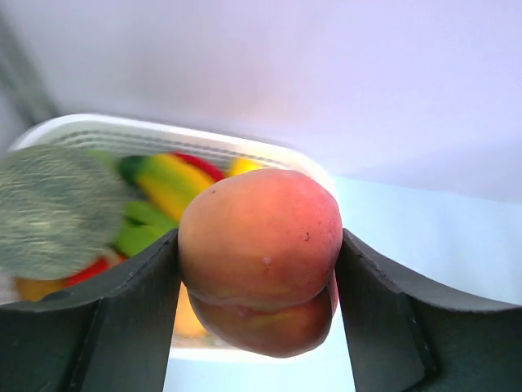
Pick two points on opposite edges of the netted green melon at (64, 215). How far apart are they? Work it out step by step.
Actual size ≈ 11.1 cm
Opposite edges: (64, 146), (64, 277)
Size in the image = 277 - 146 = 131 px
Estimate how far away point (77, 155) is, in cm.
27.3
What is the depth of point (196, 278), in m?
0.113
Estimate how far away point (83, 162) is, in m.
0.272
